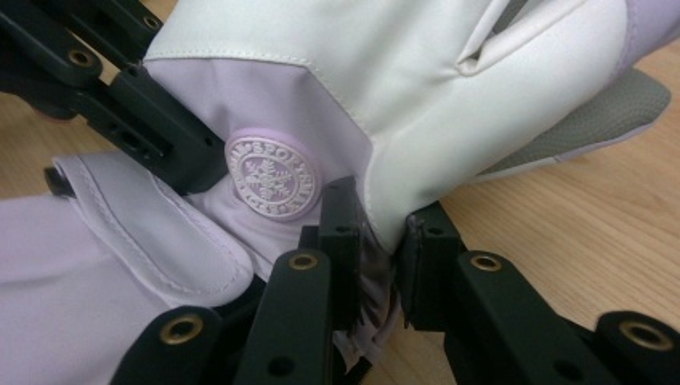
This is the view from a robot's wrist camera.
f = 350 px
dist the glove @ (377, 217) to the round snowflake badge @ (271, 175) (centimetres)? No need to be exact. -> 3 centimetres.
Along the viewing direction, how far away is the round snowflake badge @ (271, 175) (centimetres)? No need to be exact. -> 9 centimetres.
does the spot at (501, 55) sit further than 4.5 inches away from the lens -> No.
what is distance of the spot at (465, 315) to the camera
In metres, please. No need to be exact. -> 0.06 metres.
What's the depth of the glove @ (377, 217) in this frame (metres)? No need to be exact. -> 0.09 metres.
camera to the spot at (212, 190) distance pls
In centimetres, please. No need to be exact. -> 10 centimetres.
